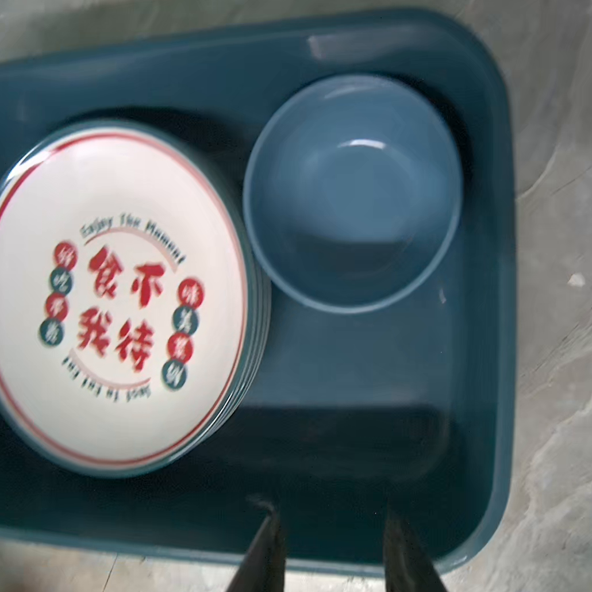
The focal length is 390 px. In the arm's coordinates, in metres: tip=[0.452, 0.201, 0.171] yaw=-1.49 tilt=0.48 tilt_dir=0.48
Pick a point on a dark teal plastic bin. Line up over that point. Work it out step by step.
Dark teal plastic bin: at (373, 418)
Going straight down, the gripper lands at: (377, 394)
Error right in the picture ~ -0.003 m
Error up in the picture ~ -0.015 m
Picture right, in the arm's axes = (cos(yaw), sin(yaw)) = (cos(-1.49), sin(-1.49)) = (0.081, -0.997)
Picture up, in the arm's axes = (-sin(yaw), cos(yaw)) = (0.997, 0.081)
Move = error right * picture right + error up * picture up = -0.003 * (0.081, -0.997) + (-0.015) * (0.997, 0.081) = (-0.015, 0.002) m
Target = tip + move = (0.452, 0.201) + (-0.015, 0.002) = (0.437, 0.203) m
Length of the move = sqrt((-0.015)**2 + 0.002**2) = 0.015 m
Lined up already (within 0.02 m)? 0.015 < 0.02, so yes
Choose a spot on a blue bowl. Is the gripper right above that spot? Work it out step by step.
Blue bowl: at (354, 181)
Going straight down, the gripper lands at: (377, 394)
Error right in the picture ~ -0.014 m
Error up in the picture ~ 0.125 m
Picture right, in the arm's axes = (cos(yaw), sin(yaw)) = (cos(-1.49), sin(-1.49)) = (0.081, -0.997)
Picture up, in the arm's axes = (-sin(yaw), cos(yaw)) = (0.997, 0.081)
Move = error right * picture right + error up * picture up = -0.014 * (0.081, -0.997) + 0.125 * (0.997, 0.081) = (0.123, 0.024) m
Target = tip + move = (0.452, 0.201) + (0.123, 0.024) = (0.575, 0.225) m
Length of the move = sqrt(0.123**2 + 0.024**2) = 0.125 m
Lined up (within 0.02 m)? 0.125 >= 0.02, so no
